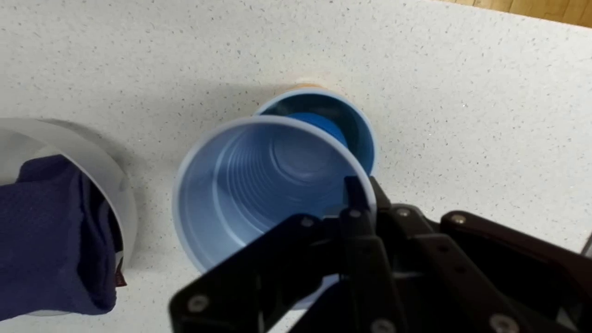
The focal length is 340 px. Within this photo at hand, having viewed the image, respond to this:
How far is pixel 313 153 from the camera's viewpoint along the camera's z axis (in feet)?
0.817

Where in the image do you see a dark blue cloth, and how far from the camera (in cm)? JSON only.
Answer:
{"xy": [51, 236], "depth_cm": 32.1}

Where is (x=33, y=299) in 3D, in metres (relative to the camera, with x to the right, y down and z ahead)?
(-0.238, 0.119, 0.306)

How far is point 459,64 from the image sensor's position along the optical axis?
0.323 meters

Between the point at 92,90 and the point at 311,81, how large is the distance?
0.222 meters

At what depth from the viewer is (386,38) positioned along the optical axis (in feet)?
1.037

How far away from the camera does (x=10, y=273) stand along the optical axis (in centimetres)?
31.6

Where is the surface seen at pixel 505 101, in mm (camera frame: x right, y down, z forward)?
(204, -64, 334)

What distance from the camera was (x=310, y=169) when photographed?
25.2 cm

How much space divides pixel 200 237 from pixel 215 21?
0.222m

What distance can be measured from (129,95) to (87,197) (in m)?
0.107

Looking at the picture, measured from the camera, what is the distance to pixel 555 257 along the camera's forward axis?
0.323 feet

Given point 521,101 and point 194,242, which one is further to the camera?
point 521,101

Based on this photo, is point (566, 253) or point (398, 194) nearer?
point (566, 253)

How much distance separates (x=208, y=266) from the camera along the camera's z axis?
17.4 centimetres

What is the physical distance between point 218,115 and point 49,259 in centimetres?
20.4

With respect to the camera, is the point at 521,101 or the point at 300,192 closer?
the point at 300,192

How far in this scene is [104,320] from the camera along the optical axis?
44.6 centimetres
